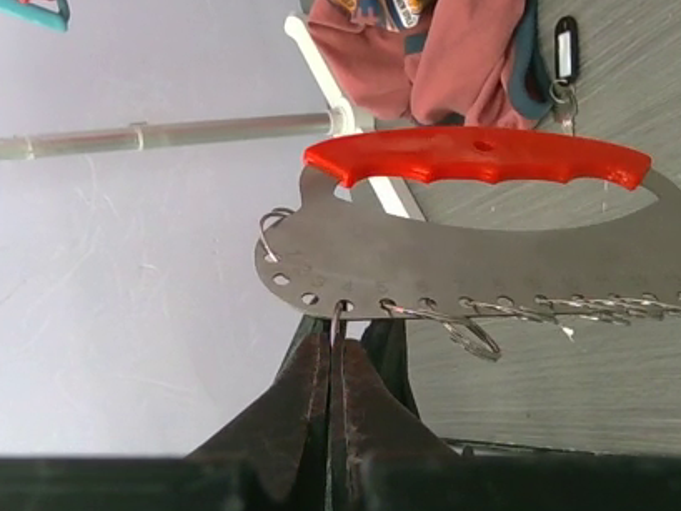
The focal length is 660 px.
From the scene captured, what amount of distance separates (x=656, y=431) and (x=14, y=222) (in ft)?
2.23

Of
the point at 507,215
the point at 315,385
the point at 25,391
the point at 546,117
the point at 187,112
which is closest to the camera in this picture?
the point at 315,385

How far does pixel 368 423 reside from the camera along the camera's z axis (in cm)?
9.2

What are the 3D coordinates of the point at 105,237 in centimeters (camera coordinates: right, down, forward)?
(-27.8, -2.1, 77.3)

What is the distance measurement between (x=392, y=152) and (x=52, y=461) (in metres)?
0.17

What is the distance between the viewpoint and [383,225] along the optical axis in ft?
0.58

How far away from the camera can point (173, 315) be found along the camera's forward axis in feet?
2.57

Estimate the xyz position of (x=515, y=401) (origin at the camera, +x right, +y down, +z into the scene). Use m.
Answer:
(0.162, 0.136, 0.600)

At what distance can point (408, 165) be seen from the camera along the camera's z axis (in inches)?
7.77

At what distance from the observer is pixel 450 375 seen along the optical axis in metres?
0.69

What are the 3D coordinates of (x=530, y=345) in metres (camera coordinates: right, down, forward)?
(0.165, 0.078, 0.566)

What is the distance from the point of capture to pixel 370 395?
0.10m

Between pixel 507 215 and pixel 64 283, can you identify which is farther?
pixel 64 283

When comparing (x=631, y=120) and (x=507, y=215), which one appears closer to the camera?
(x=631, y=120)

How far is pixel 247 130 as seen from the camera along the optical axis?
69.4 centimetres

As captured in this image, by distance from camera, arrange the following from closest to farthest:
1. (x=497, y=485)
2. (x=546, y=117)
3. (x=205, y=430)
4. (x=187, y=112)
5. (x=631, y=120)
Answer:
(x=497, y=485), (x=631, y=120), (x=546, y=117), (x=205, y=430), (x=187, y=112)

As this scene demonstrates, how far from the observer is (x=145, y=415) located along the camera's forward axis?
75.2cm

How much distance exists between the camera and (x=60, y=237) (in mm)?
755

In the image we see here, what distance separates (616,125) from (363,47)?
0.808ft

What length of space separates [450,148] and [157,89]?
2.295 feet

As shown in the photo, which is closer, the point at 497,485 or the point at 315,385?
the point at 497,485

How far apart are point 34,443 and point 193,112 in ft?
1.43

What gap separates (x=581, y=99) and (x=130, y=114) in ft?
1.82
